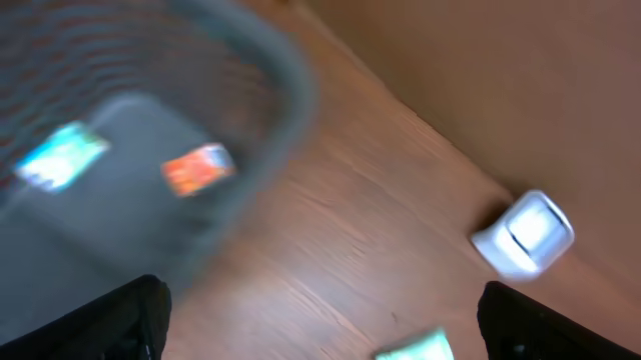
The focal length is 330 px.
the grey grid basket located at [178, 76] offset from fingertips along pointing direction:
33 cm
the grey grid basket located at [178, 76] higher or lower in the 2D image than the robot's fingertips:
higher
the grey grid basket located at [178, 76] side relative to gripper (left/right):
left
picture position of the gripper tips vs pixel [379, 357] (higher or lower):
higher
